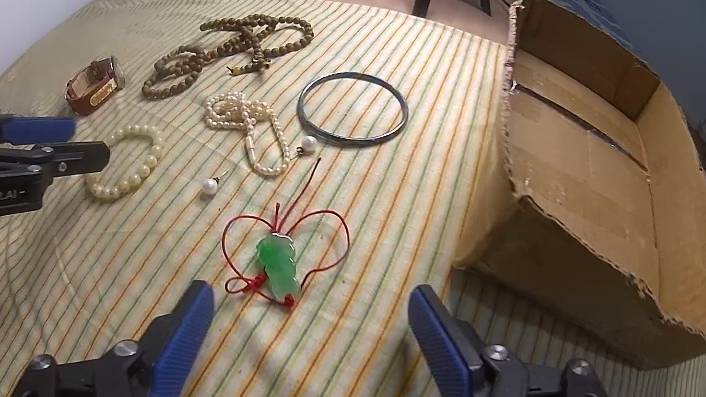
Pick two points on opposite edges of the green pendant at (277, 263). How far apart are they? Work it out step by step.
Actual size: about 3.1 cm
Edges: (273, 233), (283, 301)
Apparent size = sqrt((283 - 273)^2 + (301 - 233)^2) = 69 px
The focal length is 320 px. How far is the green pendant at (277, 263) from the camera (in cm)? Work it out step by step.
Distance from the camera = focal length * actual size / apparent size = 320 * 3.1 / 69 = 14.4 cm
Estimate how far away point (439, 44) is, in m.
0.241
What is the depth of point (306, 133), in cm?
18.5
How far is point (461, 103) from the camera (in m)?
0.195
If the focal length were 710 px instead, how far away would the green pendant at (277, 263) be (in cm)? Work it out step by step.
Distance from the camera = focal length * actual size / apparent size = 710 * 3.1 / 69 = 31.9 cm
